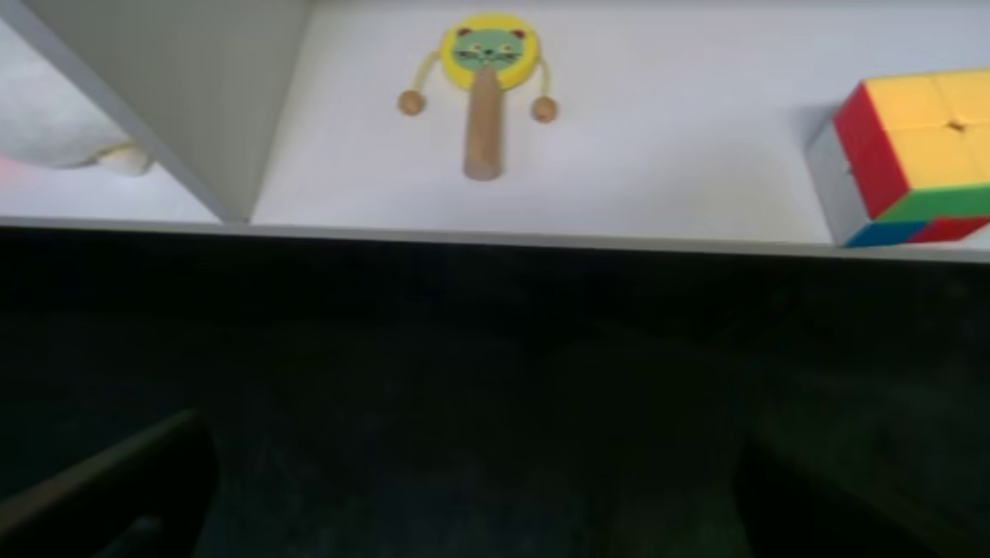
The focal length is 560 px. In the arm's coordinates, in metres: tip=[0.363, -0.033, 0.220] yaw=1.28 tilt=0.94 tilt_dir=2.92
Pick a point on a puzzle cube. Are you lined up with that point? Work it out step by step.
Puzzle cube: pixel (920, 154)
Going straight down, the gripper lands at: (518, 487)
Gap right in the image ≈ 0.148 m
Gap up in the image ≈ 0.106 m
Image right, in the arm's axes = (cos(yaw), sin(yaw)) = (cos(1.28), sin(1.28)) = (0.287, 0.958)
Image up, in the arm's axes = (-sin(yaw), cos(yaw)) = (-0.958, 0.287)
Move = gap right × image right + gap up × image up = 0.148 × (0.287, 0.958) + 0.106 × (-0.958, 0.287) = (-0.059, 0.172) m
New position = tip + move = (0.363, -0.033) + (-0.059, 0.172) = (0.304, 0.139) m
Length of the move = √((-0.059)² + 0.172²) = 0.182 m
Lined up (within 0.02 m)? 0.182 ≥ 0.02, so no
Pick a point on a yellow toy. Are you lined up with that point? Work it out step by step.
Yellow toy: pixel (491, 47)
Going straight down, the gripper lands at: (518, 487)
Gap right in the image ≈ -0.010 m
Gap up in the image ≈ 0.206 m
Image right, in the arm's axes = (cos(yaw), sin(yaw)) = (cos(1.28), sin(1.28)) = (0.287, 0.958)
Image up, in the arm's axes = (-sin(yaw), cos(yaw)) = (-0.958, 0.287)
Move = gap right × image right + gap up × image up = -0.010 × (0.287, 0.958) + 0.206 × (-0.958, 0.287) = (-0.200, 0.050) m
New position = tip + move = (0.363, -0.033) + (-0.200, 0.050) = (0.163, 0.017) m
Length of the move = √((-0.200)² + 0.050²) = 0.206 m
Lined up (within 0.02 m)? 0.206 ≥ 0.02, so no
